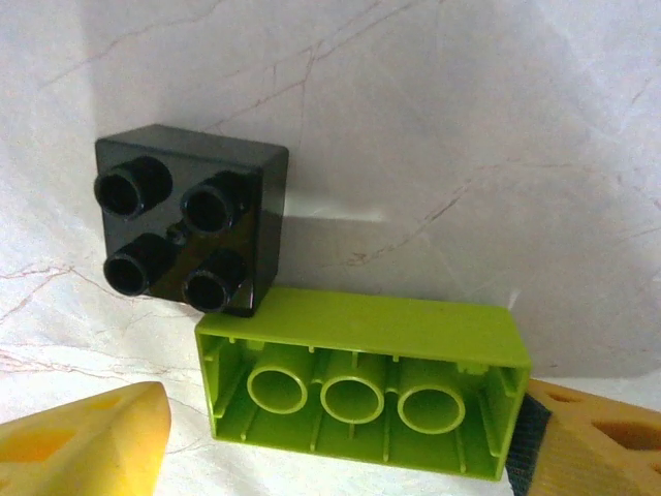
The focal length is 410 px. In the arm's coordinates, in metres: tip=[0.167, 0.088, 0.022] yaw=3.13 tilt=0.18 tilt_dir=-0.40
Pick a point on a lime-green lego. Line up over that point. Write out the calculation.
Lime-green lego: pixel (379, 379)
Where the gripper would land: (332, 402)
Gap right in the image ≈ 0.010 m
Gap up in the image ≈ 0.011 m
Image right, in the arm's axes = (cos(yaw), sin(yaw)) = (cos(3.13), sin(3.13)) = (-1.000, 0.012)
Image up, in the arm's axes = (-sin(yaw), cos(yaw)) = (-0.012, -1.000)
Move = gap right * image right + gap up * image up = 0.010 * (-1.000, 0.012) + 0.011 * (-0.012, -1.000) = (-0.010, -0.011) m
Goal = tip + move = (0.167, 0.088) + (-0.010, -0.011) = (0.157, 0.077) m
Distance to move = sqrt((-0.010)^2 + (-0.011)^2) = 0.015 m
Lined up before moving (within 0.02 m)? 0.015 < 0.02, so yes
